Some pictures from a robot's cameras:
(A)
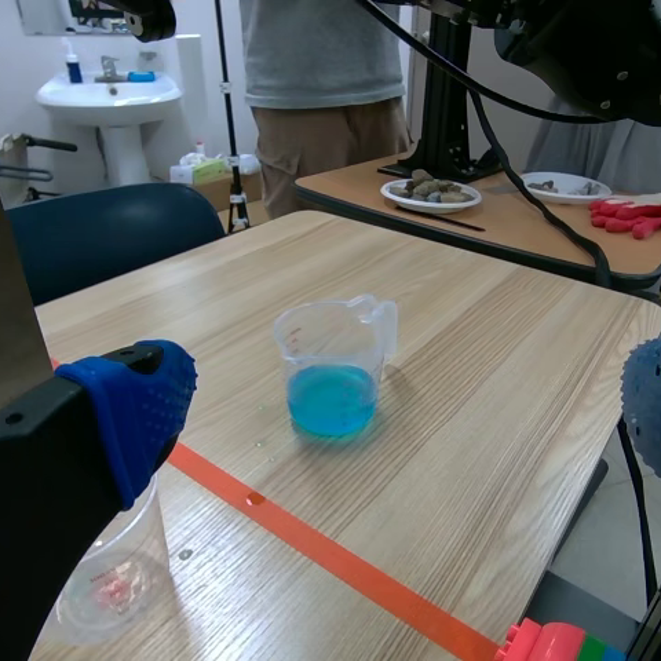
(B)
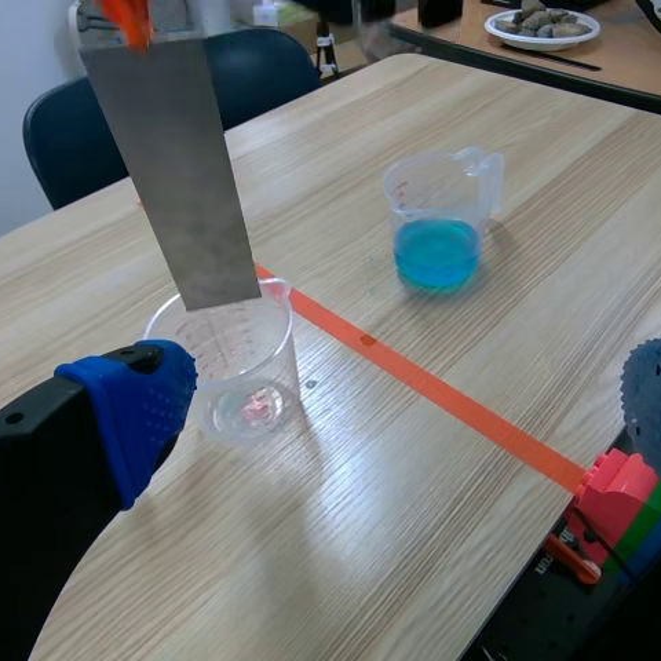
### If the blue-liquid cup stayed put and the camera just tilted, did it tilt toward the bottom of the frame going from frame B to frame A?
No.

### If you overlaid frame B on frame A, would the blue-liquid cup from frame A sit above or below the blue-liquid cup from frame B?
Below.

